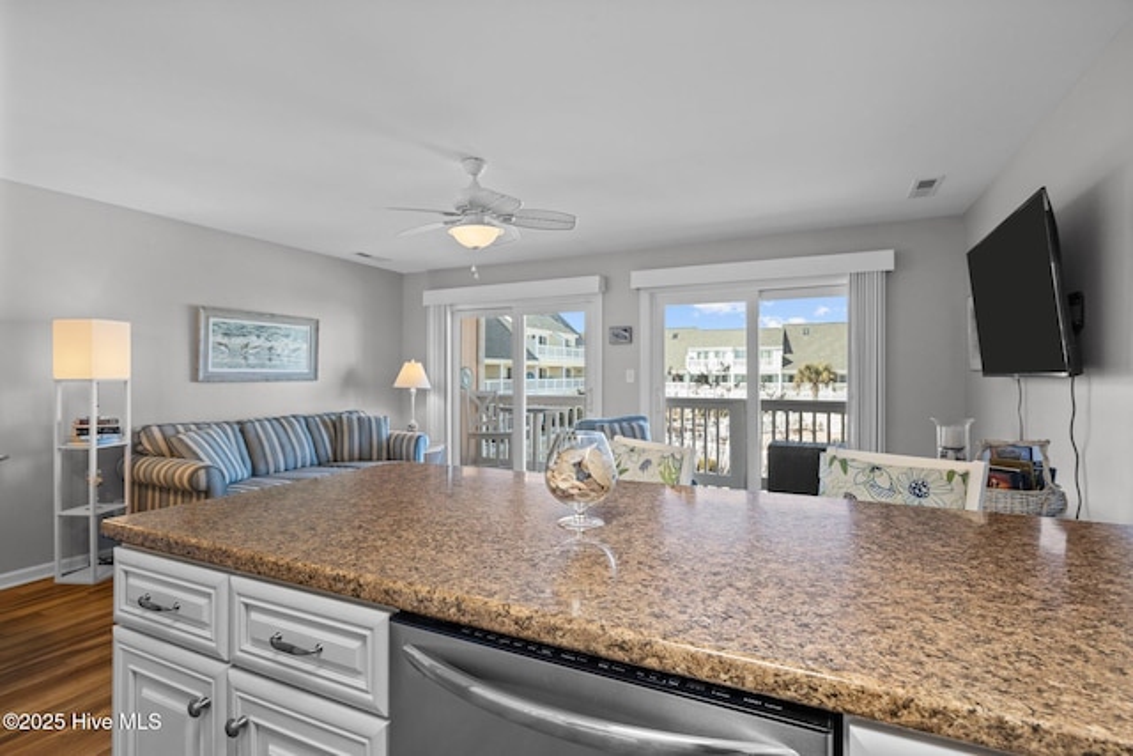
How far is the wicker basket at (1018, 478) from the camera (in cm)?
193.8
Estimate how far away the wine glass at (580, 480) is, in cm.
114.6
